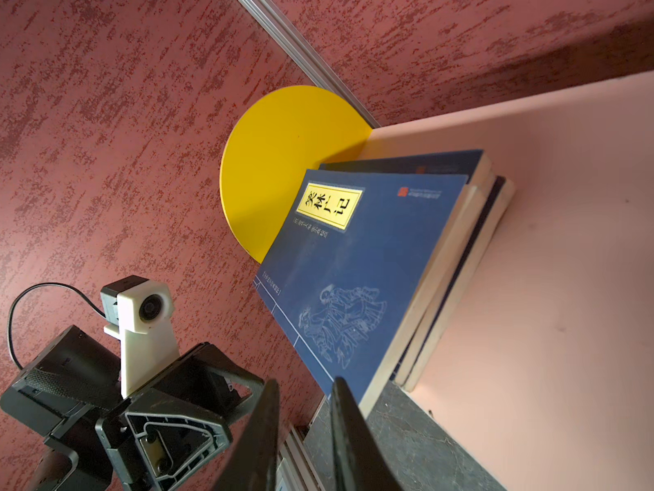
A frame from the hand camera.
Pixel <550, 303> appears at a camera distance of 5.5 in.
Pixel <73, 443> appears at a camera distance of 9.3 in.
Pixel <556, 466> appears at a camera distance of 4.5 in.
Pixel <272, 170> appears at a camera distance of 11.4 in.
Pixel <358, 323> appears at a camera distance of 6.7 in.
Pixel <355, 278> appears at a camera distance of 7.5 in.
